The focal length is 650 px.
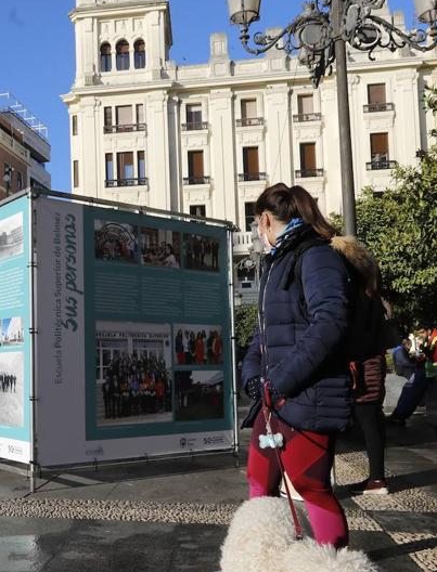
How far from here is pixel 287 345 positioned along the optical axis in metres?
2.97

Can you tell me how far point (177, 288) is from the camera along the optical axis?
673 cm

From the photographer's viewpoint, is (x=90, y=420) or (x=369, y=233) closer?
(x=90, y=420)

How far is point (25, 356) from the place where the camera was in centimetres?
566

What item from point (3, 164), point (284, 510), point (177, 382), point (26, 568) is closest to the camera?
point (284, 510)

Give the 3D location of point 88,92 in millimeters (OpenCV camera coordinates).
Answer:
(-8177, -12089, 40908)

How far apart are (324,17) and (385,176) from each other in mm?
32782

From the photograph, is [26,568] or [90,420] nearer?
[26,568]

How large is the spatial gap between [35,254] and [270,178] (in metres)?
35.8

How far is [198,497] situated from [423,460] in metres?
3.24

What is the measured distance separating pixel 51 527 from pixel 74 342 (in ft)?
5.97

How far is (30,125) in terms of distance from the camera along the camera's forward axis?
63191 mm

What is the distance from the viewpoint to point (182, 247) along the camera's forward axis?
22.5ft

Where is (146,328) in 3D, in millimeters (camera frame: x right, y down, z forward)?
(-712, 426, 6406)

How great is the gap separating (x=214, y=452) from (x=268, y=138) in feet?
119

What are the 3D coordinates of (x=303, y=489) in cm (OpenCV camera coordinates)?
(36, 87, 279)

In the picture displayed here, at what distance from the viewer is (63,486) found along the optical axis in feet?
19.4

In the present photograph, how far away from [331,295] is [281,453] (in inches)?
28.1

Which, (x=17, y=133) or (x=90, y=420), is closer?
(x=90, y=420)

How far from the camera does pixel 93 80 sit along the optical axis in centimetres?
4135

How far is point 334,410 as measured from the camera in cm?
278

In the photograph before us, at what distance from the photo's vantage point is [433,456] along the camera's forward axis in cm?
793

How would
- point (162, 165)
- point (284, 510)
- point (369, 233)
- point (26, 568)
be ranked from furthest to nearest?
point (162, 165) → point (369, 233) → point (26, 568) → point (284, 510)
